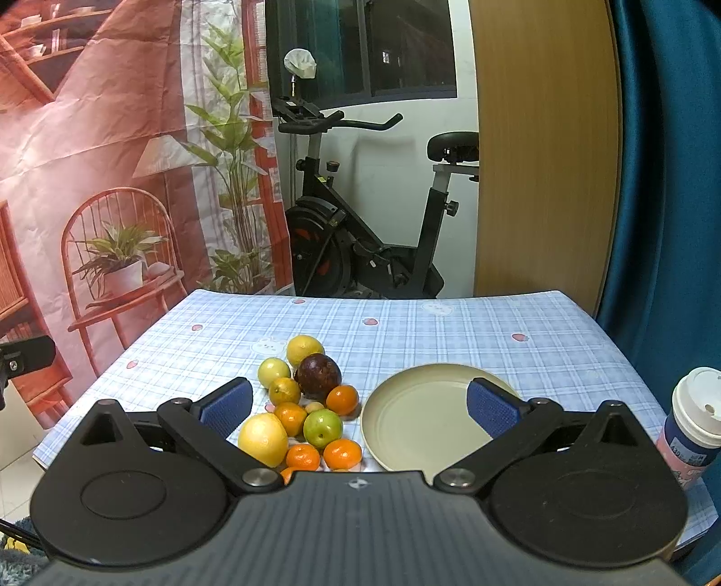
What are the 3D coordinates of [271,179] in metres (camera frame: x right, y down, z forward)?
(-0.351, -0.479, 1.279)

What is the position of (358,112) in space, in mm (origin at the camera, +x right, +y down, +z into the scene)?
(2, -866, 1407)

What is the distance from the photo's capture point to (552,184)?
1.913 ft

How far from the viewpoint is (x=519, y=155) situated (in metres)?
0.599

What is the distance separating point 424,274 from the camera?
4.099 feet

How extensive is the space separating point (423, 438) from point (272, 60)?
78.39 inches

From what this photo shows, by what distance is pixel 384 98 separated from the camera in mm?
1368

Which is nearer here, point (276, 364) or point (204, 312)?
point (276, 364)

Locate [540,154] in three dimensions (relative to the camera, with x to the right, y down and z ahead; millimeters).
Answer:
(375, -293, 570)

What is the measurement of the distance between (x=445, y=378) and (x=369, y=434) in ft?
0.460

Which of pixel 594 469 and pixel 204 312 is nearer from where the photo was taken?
pixel 594 469

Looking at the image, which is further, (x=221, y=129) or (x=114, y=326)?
(x=221, y=129)

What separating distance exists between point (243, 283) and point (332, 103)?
1.066 metres

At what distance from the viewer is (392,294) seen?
54.10 inches

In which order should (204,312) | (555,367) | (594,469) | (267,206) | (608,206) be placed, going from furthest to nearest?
(267,206) > (204,312) > (608,206) > (555,367) > (594,469)

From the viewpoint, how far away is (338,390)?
41.0cm

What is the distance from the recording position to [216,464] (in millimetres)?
59

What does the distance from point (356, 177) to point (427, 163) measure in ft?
1.250

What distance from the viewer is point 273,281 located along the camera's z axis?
1.418 meters

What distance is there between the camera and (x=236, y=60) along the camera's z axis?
976 mm

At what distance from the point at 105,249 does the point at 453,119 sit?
4.432 feet

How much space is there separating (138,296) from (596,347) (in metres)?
1.232

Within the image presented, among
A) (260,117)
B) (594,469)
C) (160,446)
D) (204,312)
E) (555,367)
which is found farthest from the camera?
(260,117)
